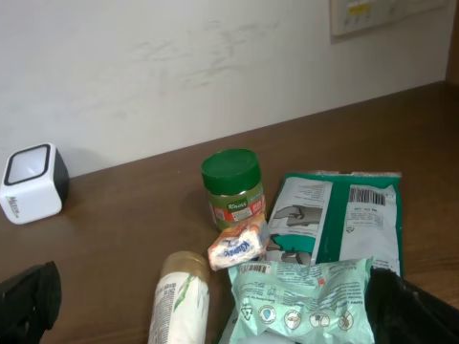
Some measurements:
> In gripper coordinates, how is the green packet at (300,301) offset from the fingertips? In cm, please. A rough figure will do. Don't use digits.
right: seven centimetres, down: eleven centimetres, forward: ten centimetres
> Please check if the fingers are aligned to the green-lidded jar at (230,168) within 3 centimetres.
no
> How far forward of the tool tip is the green-lidded jar at (230,168), along the tool axis? In cm, please. A rough figure will do. Don't use digits.
twenty-four centimetres
